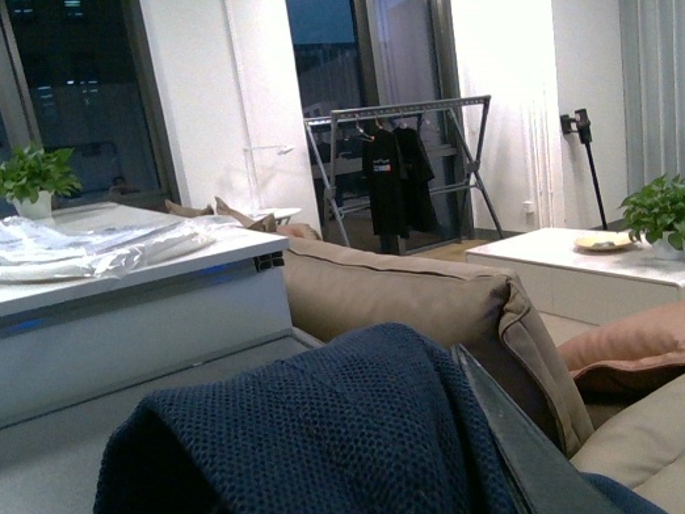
Seen from the camera, the white counter at pixel (101, 296) lies further off than the navy knit clothes at pixel (324, 454) by about 523mm.
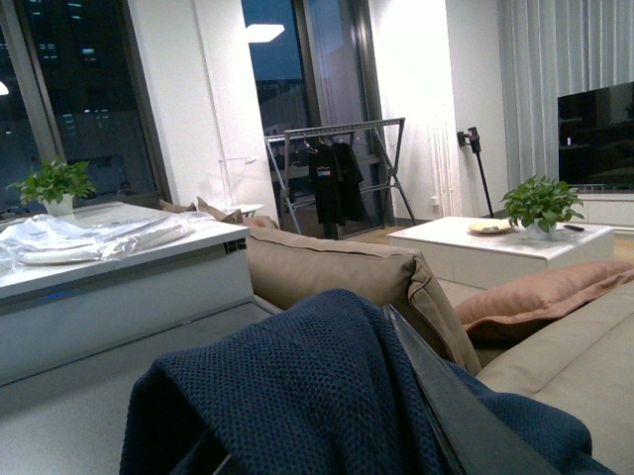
Seen from the camera, the pink cushion at pixel (546, 293) lies further off than pixel (37, 416) by about 472mm.
